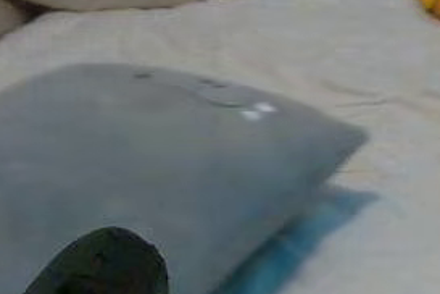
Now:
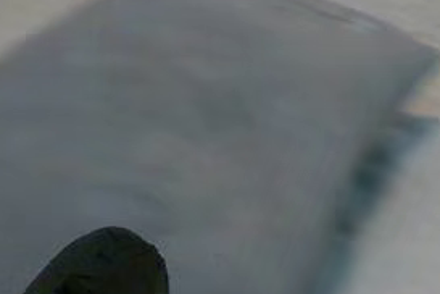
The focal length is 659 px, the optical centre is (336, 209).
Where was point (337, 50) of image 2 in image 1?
[213, 137]
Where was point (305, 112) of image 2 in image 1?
[145, 206]
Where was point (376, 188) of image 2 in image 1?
[286, 271]
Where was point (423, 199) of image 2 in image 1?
[328, 285]
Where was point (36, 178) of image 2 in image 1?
out of view
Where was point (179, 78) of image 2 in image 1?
[5, 177]
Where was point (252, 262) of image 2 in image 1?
out of view
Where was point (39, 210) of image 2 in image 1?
out of view
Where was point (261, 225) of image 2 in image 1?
out of view
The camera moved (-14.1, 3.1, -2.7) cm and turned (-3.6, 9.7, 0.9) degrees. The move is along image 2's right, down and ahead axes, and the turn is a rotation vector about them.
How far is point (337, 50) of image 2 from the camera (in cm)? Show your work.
Match in image 1: (213, 137)
Lens distortion: small
Without the rotation = (213, 137) rotated by (3.6, -9.7, -0.9) degrees = (89, 93)
Disparity in x = 89 - 337 = -248 px
Pixels from centre = 89 - 336 = -247 px
Depth = (focal length × move right - pixels from centre × move ahead) / disparity = (659 × (-14.1) - (-247) × (-2.7)) / (-248) = (-9291.9 - 666.9) / (-248) = -9958.8 / (-248) = 40.2 cm
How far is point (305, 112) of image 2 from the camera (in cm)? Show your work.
Match in image 1: (145, 206)
Lens distortion: small
Without the rotation = (145, 206) rotated by (3.6, -9.7, -0.9) degrees = (16, 167)
Disparity in x = 16 - 305 = -289 px
Pixels from centre = 16 - 336 = -320 px
Depth = (focal length × move right - pixels from centre × move ahead) / disparity = (659 × (-14.1) - (-320) × (-2.7)) / (-289) = (-9291.9 - 864) / (-289) = -10155.9 / (-289) = 35.1 cm
